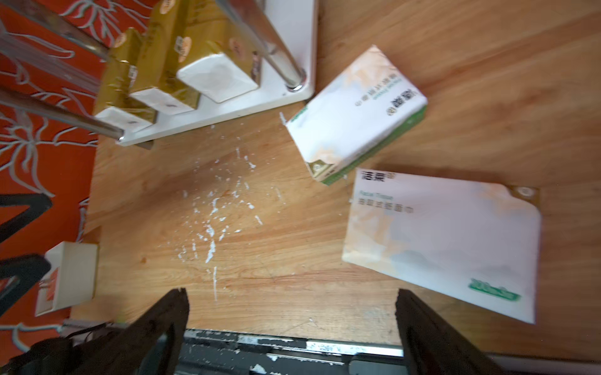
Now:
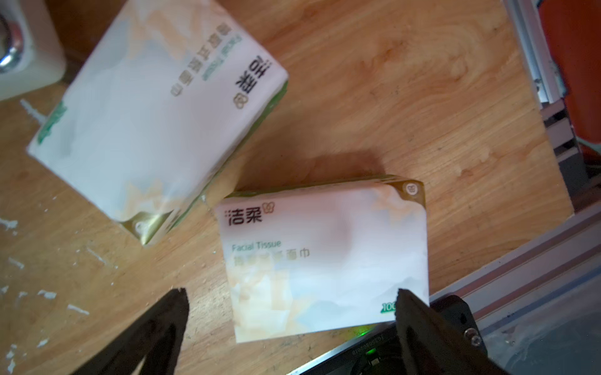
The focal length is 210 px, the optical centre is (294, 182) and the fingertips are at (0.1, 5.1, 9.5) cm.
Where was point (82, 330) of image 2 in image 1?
[255, 232]
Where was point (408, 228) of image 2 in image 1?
[514, 222]
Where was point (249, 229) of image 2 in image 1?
[373, 184]
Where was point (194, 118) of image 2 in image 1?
[362, 117]
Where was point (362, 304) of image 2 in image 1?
[450, 270]
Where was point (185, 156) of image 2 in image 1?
[350, 136]
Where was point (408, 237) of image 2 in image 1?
[514, 230]
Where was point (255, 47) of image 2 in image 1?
[408, 85]
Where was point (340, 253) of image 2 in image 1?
[438, 220]
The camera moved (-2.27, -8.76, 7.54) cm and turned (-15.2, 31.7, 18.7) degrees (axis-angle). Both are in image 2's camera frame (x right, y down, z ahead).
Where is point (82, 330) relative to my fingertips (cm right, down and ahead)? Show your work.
Same point in image 1: (255, 232)
Lens distortion: small
With the camera's turn undone = (255, 232) rotated by (15.2, -31.7, -18.7) degrees = (127, 215)
Shift in y = 215 - 330 = -115 px
Pixels from centre = 215 - 182 = 33 px
Depth = (focal length × move down - pixels from centre × move ahead) / shift = (210 × (-8.76) - 33 × 7.54) / (-115) = (-1839.6 - 248.82) / (-115) = -2088.42 / (-115) = 18.2 cm
Right of the camera ≈ -18.4 cm
Down from the camera ≈ 12.0 cm
From the fingertips = (right, down, depth) - fingertips = (-18.4, 12.0, 18.2) - (0.1, 5.1, 9.5) = (-18.5, 6.9, 8.7) cm
Between the fingers? no
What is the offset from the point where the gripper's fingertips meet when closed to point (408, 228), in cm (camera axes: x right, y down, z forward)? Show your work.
Same point in image 1: (514, 222)
Lens distortion: small
With the camera's turn undone = (514, 222) rotated by (15.2, -31.7, -18.7) degrees = (345, 125)
Shift in y = 125 - 228 = -103 px
Pixels from centre = 125 - 182 = -57 px
Depth = (focal length × move down - pixels from centre × move ahead) / shift = (210 × (-8.76) - (-57) × 7.54) / (-103) = (-1839.6 - (-429.78)) / (-103) = -1409.82 / (-103) = 13.7 cm
Right of the camera ≈ 7.4 cm
Down from the camera ≈ 2.8 cm
From the fingertips = (right, down, depth) - fingertips = (7.4, 2.8, 13.7) - (0.1, 5.1, 9.5) = (7.3, -2.3, 4.2) cm
Between the fingers? no
